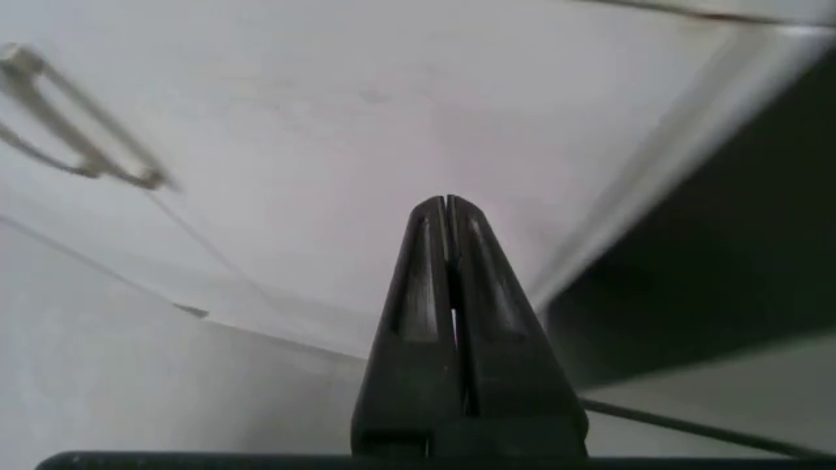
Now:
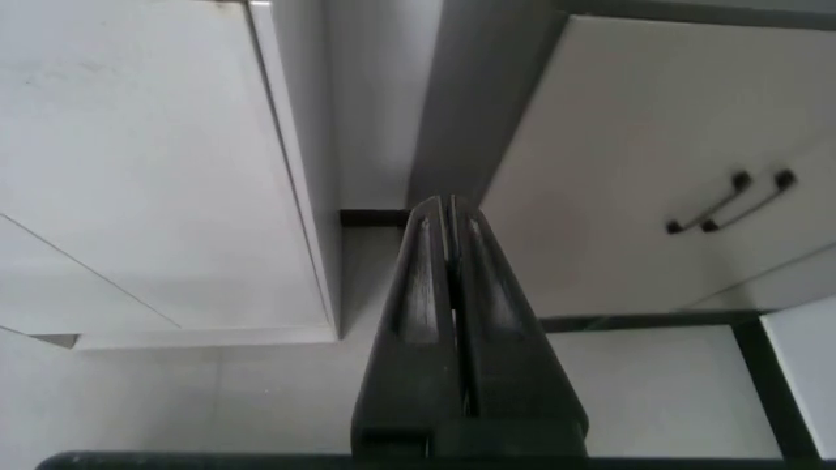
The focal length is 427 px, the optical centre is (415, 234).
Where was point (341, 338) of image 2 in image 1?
hidden
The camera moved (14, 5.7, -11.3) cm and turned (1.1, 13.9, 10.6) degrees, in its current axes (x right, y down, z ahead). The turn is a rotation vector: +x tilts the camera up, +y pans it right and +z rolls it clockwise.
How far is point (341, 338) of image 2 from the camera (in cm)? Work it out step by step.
In image 1: hidden, so can't triangulate
Depth ≈ 87.5 cm
